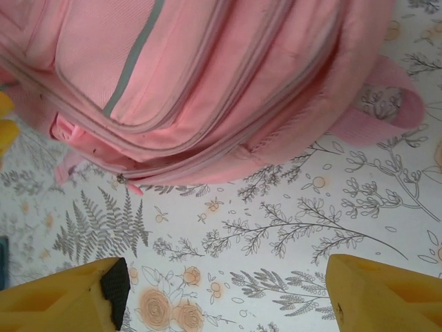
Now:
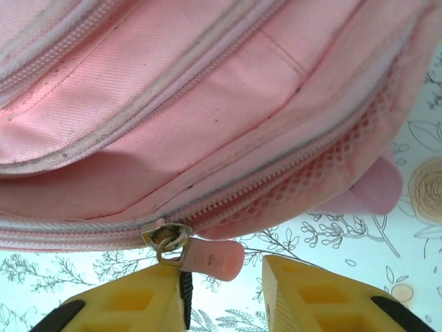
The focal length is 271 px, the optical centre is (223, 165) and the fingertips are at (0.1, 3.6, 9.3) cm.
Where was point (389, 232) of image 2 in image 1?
[423, 199]
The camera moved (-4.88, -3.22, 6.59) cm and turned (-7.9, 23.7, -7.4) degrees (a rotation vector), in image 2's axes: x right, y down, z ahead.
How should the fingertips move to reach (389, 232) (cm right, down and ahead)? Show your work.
In image 1: (423, 199)
Lens distortion: small
Corrected for the turn = (423, 199) rotated by (7.9, -23.7, 7.4) degrees = (281, 173)
Disparity in x = 281 − 389 = -108 px
Pixels from centre = 281 − 223 = 58 px
Depth = (focal length × move right − pixels from centre × move ahead) ÷ disparity = (271 × (-4.88) − 58 × 6.59) ÷ (-108) = (-1322.48 − 382.22) ÷ (-108) = -1704.7 ÷ (-108) = 15.8 cm
Right of the camera ≈ 9.9 cm
Down from the camera ≈ 3.9 cm
From the fingertips = (right, down, depth) − fingertips = (9.9, 3.9, 15.8) − (0.1, 3.6, 9.3) = (9.8, 0.3, 6.5) cm
Between the fingers? no
